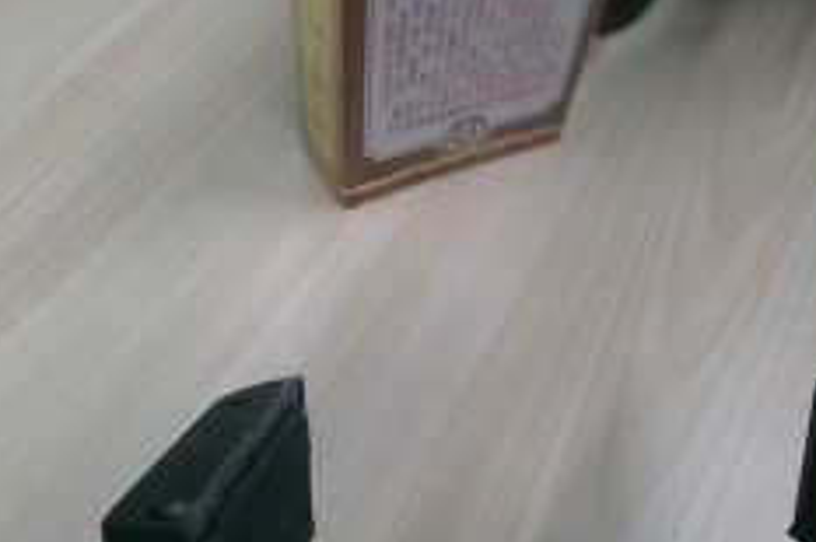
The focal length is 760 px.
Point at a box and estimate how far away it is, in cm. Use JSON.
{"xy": [443, 40], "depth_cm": 14.9}
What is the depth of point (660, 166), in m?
0.19
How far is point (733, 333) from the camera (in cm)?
17.0
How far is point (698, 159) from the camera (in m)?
0.20
